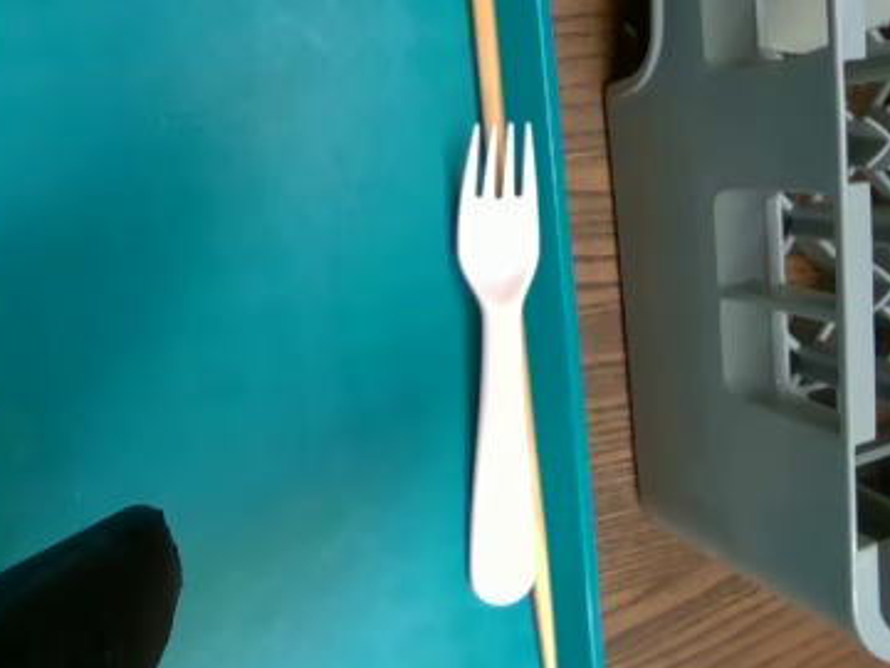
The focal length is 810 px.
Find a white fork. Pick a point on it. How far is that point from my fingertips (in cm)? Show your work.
Where the fingertips would meet: at (554, 551), depth ≈ 9.5 cm
White fork: at (500, 231), depth ≈ 24.9 cm
Forward = object depth - fingertip depth = 24.9 - 9.5 = 15.4 cm
Right of the fingertips ≈ -1.8 cm
Down from the fingertips ≈ -4.5 cm
Straight-line distance = √(forward² + right² + down²) = √(15.4² + (-1.8)² + (-4.5)²) = 16.1 cm
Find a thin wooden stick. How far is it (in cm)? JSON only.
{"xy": [485, 13], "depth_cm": 24.6}
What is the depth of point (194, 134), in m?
0.22
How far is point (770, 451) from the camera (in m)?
0.23
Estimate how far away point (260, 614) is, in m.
0.24
